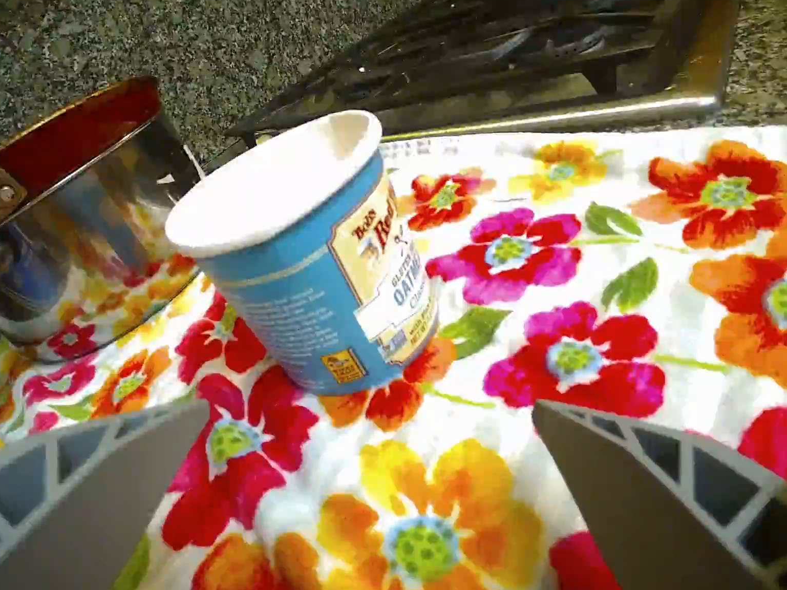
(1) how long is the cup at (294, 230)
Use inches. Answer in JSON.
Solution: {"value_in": 4.4}
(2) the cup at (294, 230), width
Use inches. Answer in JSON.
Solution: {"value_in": 2.7}
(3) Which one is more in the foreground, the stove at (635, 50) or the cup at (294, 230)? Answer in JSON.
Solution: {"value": "cup"}
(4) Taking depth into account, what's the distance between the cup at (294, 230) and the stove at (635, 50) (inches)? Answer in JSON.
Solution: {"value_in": 9.9}
